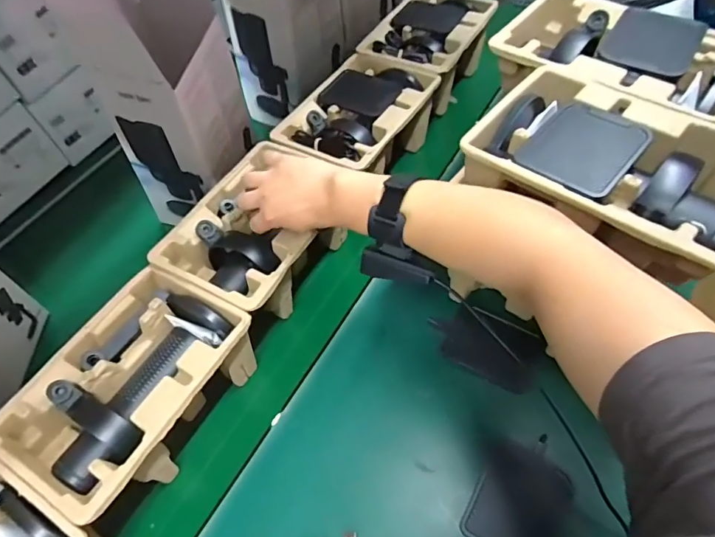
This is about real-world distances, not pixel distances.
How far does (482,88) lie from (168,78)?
1.751 feet

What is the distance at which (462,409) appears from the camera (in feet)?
1.63

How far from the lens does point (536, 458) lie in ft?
1.49

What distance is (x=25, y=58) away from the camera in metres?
0.64

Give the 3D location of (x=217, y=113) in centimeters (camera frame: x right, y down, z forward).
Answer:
(-17.2, -18.4, 57.6)

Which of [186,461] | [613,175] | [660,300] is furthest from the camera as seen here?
[186,461]

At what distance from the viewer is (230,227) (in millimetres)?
541

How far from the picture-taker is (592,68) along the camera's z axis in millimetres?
481

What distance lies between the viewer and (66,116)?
71.6 cm

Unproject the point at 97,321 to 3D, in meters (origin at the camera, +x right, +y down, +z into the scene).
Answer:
(-0.266, 0.055, 0.459)

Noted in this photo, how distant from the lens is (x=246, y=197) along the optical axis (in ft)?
1.65

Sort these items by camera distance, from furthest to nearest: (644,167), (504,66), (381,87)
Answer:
(381,87)
(504,66)
(644,167)

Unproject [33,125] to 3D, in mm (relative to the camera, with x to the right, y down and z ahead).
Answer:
(-476, -205, 683)

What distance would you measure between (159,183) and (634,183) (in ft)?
1.80

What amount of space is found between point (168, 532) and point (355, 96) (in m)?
0.59

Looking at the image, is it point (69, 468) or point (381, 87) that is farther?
point (381, 87)

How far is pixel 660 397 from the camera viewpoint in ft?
0.78

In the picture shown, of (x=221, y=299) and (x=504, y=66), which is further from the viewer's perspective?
(x=504, y=66)

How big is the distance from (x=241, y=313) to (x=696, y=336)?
1.188 feet

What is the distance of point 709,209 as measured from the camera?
0.41 meters

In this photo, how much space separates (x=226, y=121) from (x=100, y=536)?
484 millimetres

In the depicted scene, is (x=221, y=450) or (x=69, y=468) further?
(x=221, y=450)

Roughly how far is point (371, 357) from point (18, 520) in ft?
1.16
